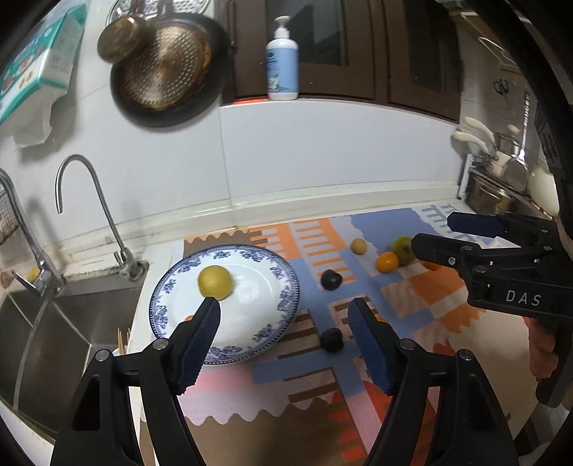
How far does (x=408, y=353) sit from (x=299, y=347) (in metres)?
0.186

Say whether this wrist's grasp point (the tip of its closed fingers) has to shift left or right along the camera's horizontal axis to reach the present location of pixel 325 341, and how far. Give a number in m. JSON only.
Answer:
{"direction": "right", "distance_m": 0.046}

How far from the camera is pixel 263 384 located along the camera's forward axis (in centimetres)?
19.5

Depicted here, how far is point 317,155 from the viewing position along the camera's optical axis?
0.418 m

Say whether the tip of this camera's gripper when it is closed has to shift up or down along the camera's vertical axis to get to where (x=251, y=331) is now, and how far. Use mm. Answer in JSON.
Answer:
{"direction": "down", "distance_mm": 69}

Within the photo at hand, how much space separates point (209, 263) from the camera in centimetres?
34.9

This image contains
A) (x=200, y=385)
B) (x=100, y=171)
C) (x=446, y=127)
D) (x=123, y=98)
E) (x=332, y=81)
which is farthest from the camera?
(x=446, y=127)

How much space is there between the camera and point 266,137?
1.230 feet

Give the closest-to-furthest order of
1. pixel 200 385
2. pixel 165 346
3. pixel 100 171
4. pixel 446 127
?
pixel 165 346 < pixel 200 385 < pixel 100 171 < pixel 446 127

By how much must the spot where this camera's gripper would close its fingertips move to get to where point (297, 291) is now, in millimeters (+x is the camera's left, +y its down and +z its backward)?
(-19, 28, -155)

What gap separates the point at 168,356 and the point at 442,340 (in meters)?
0.297

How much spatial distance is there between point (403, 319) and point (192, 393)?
0.271m

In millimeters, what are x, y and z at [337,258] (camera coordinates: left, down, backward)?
(-88, 25, -357)

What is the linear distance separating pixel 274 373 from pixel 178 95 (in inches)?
15.93

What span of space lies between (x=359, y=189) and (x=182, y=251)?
40.4 cm

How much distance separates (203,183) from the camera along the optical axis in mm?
396

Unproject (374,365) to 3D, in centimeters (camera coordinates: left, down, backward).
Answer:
(-3.6, 4.9, -7.3)

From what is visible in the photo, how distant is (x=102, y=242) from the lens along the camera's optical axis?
0.380 metres

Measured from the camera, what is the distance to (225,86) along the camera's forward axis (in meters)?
0.349

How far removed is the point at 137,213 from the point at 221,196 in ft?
0.621

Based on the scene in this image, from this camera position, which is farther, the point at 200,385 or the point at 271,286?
the point at 271,286

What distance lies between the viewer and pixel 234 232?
422 mm

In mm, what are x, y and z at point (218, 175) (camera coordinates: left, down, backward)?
(126, -130, -395)

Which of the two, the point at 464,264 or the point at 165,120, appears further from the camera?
the point at 165,120

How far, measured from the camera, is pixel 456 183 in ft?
1.806

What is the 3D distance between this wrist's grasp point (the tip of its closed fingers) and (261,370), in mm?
131
